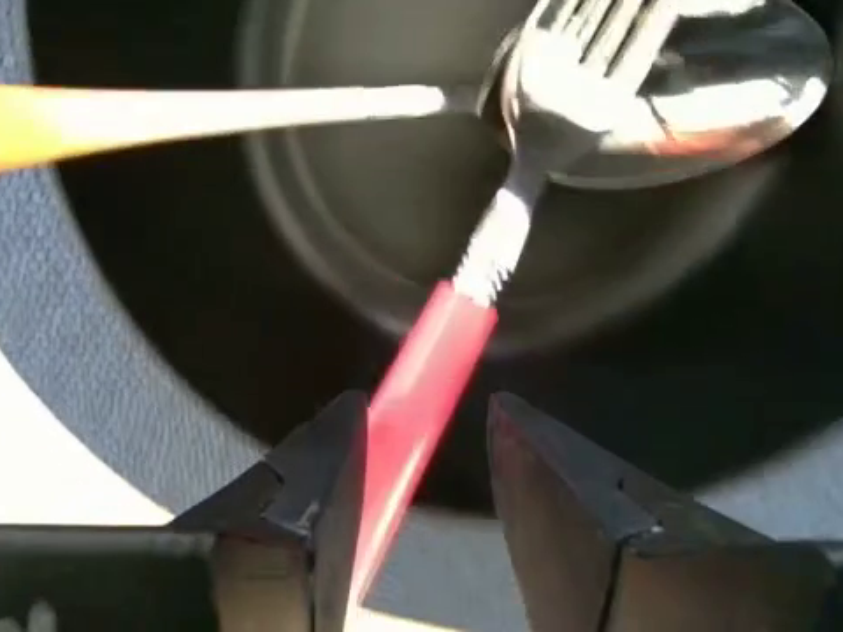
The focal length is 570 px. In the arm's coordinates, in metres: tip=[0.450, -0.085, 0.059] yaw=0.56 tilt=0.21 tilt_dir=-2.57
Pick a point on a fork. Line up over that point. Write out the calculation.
Fork: at (417, 394)
Spot straight below the gripper: (428, 420)
Error right in the picture ≈ -0.001 m
Error up in the picture ≈ 0.009 m
Picture right, in the arm's axes = (cos(yaw), sin(yaw)) = (cos(0.56), sin(0.56)) = (0.847, 0.531)
Picture up, in the arm's axes = (-sin(yaw), cos(yaw)) = (-0.531, 0.847)
Move = error right · picture right + error up · picture up = -0.001 · (0.847, 0.531) + 0.009 · (-0.531, 0.847) = (-0.006, 0.007) m
Goal = tip + move = (0.450, -0.085) + (-0.006, 0.007) = (0.444, -0.078) m
Length of the move = √((-0.006)² + 0.007²) = 0.009 m
Lined up to begin with (within 0.02 m)? 0.009 < 0.02, so yes
